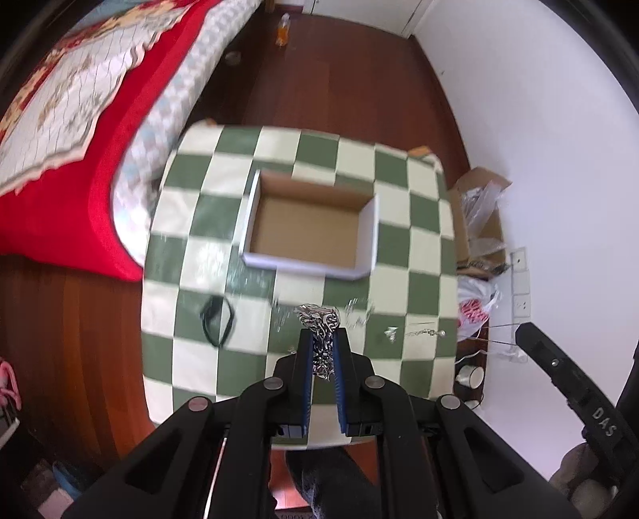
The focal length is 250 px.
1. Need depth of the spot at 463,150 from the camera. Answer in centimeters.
It's 104.5 centimeters away.
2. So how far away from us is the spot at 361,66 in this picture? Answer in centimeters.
It's 109.9 centimeters away.
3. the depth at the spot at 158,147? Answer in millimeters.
Estimated at 362 millimeters.
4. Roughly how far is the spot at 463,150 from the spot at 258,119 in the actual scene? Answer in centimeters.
Just about 105.5 centimeters.
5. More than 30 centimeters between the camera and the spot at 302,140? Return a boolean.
true
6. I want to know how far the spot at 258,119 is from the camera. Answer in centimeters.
Approximately 88.7 centimeters.
